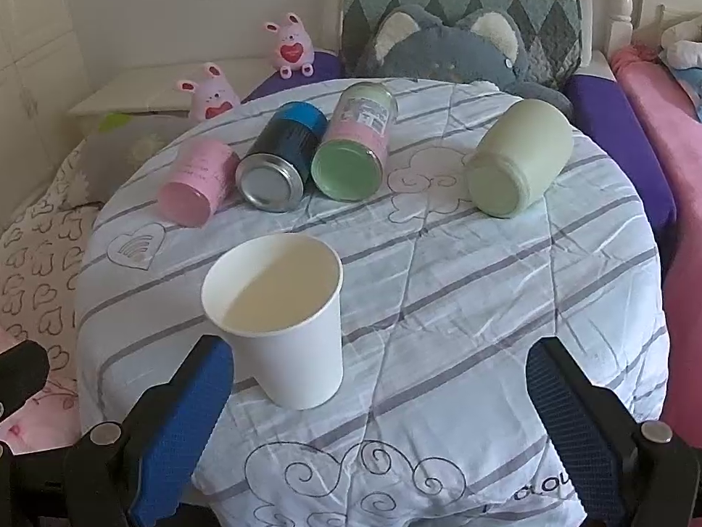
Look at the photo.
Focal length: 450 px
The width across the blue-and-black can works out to 54 mm.
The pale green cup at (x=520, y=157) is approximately 71 mm in width.
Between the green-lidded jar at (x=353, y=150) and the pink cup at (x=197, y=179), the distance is 140 mm.
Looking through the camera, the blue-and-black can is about 373 mm away.
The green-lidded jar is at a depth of 382 mm.
